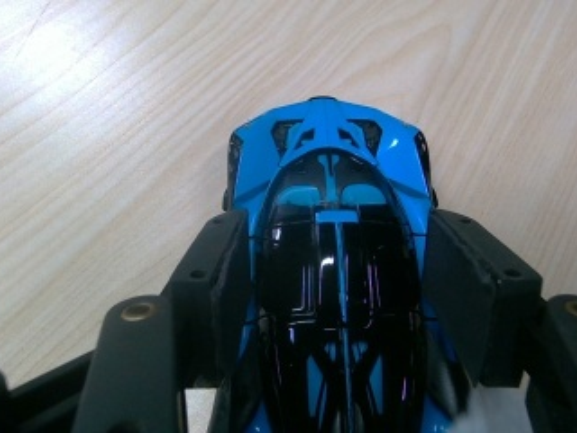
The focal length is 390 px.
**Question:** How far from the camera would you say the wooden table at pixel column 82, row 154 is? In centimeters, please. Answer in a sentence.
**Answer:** From the lens, the wooden table at pixel column 82, row 154 is about 16.0 centimeters away.

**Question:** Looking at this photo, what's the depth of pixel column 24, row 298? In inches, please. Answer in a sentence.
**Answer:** Pixel column 24, row 298 lies at roughly 5.3 inches from the camera.

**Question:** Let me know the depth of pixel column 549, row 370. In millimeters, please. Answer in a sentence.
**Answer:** From the lens, pixel column 549, row 370 is about 58 millimeters away.

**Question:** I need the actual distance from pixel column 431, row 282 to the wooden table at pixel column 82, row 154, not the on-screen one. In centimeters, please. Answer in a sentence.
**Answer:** Measured in 3D, the distance from pixel column 431, row 282 to the wooden table at pixel column 82, row 154 is 14.2 centimeters.

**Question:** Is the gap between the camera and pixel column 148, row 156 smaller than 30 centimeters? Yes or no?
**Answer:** yes

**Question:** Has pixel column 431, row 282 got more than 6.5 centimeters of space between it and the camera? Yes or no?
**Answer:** yes

